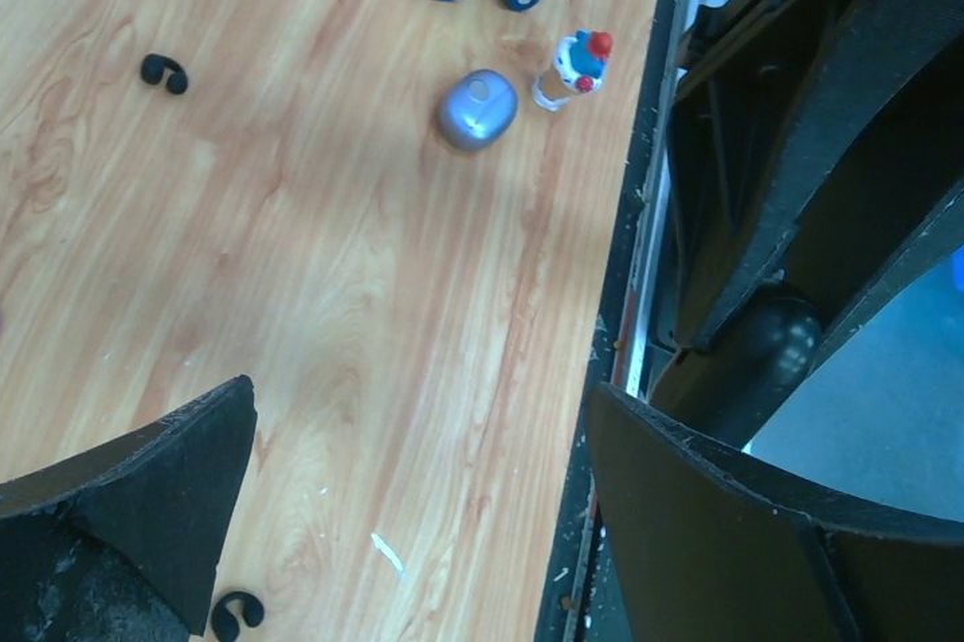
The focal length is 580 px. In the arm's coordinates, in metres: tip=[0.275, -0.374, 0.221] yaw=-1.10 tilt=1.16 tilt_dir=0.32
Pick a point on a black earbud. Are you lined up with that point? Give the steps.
Black earbud: at (155, 63)
Where the gripper would land if lowered straight down: (300, 436)
Gap right in the image ≈ -0.101 m
Gap up in the image ≈ 0.211 m
Image right, in the arm's axes = (cos(yaw), sin(yaw)) = (cos(-1.10), sin(-1.10)) = (0.454, -0.891)
Image up, in the arm's axes = (-sin(yaw), cos(yaw)) = (0.891, 0.454)
Move = gap right * image right + gap up * image up = -0.101 * (0.454, -0.891) + 0.211 * (0.891, 0.454) = (0.142, 0.186) m
Target = tip + move = (0.275, -0.374) + (0.142, 0.186) = (0.417, -0.188) m
Distance to move = sqrt(0.142^2 + 0.186^2) = 0.234 m
Lined up (within 0.02 m)? 0.234 >= 0.02, so no
